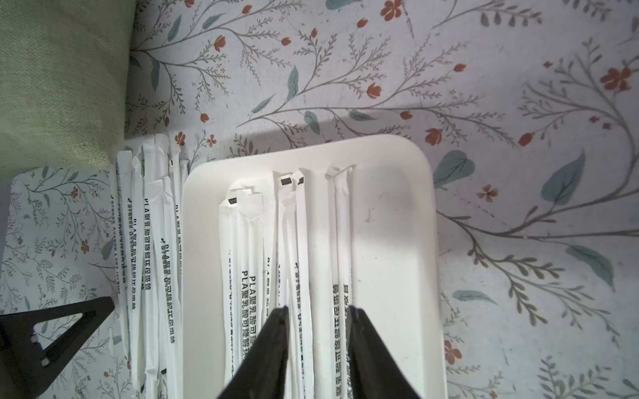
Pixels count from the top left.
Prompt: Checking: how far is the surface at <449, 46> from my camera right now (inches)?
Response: 6.3

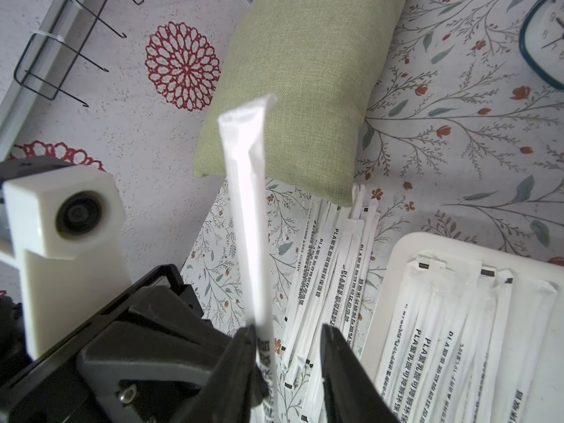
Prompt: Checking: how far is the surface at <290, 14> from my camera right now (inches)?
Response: 12.7

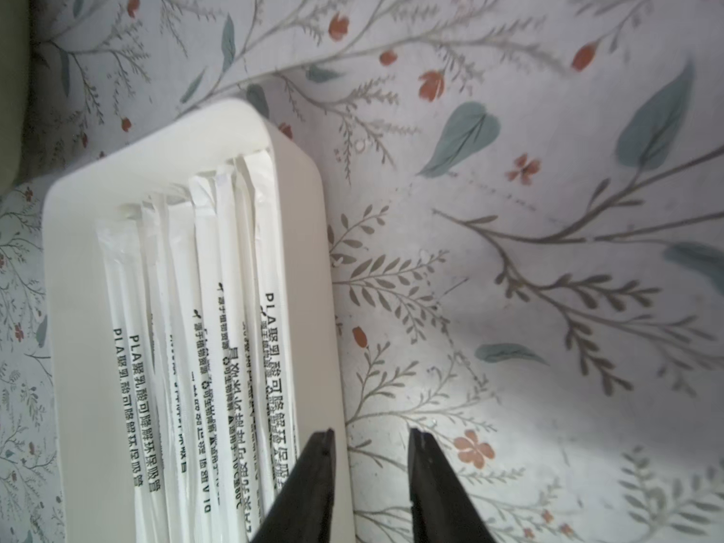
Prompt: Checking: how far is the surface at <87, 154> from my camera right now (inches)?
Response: 10.1

